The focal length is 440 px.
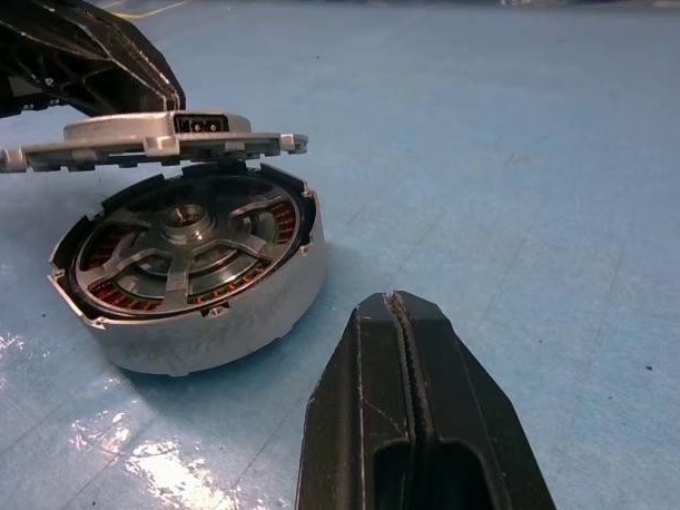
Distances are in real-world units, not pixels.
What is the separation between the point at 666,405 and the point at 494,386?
0.10 m

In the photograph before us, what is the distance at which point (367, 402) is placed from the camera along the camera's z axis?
64 mm

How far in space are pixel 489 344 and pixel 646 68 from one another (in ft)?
1.00

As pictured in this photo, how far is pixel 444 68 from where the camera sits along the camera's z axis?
36.6 cm

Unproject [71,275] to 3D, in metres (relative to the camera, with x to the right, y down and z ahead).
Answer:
(-0.092, 0.007, 0.149)

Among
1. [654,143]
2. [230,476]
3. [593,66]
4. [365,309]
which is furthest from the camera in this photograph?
[593,66]

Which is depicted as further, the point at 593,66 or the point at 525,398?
the point at 593,66

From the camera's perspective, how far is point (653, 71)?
1.058 ft

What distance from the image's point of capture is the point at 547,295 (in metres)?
0.17

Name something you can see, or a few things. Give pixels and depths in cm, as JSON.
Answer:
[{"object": "silver-spoked rotor", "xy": [181, 242], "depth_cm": 15.6}, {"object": "copper-wound grey motor housing", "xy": [195, 274], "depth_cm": 14.6}, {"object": "round grey metal lid", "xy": [155, 140], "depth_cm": 11.8}]

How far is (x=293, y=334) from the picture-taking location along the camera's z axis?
6.35 inches

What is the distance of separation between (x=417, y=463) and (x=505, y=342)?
10.1 centimetres

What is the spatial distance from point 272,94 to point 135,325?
0.914 ft

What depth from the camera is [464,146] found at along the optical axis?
264mm

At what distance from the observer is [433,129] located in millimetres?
283

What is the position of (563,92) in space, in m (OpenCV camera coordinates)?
(0.158, -0.114, 0.309)

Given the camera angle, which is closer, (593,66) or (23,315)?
(23,315)

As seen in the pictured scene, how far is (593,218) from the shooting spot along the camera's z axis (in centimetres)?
19.9
